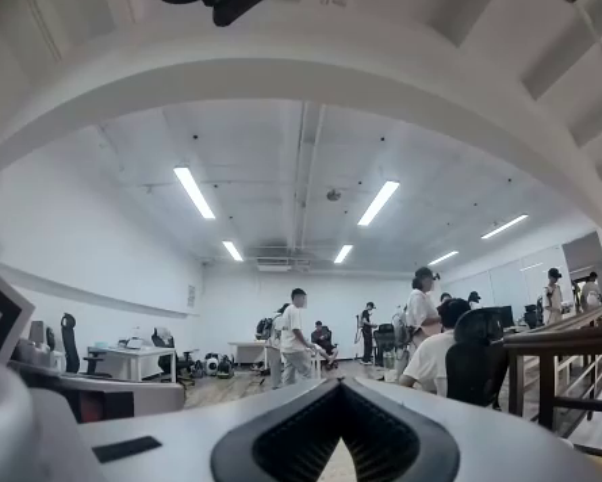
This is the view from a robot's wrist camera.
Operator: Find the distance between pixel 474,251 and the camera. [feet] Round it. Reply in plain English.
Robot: It's 15 feet away.
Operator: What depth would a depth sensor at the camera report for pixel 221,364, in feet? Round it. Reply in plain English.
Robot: 13 feet or so.
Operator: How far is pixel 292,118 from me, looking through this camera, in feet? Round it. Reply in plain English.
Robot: Maybe 8 feet.
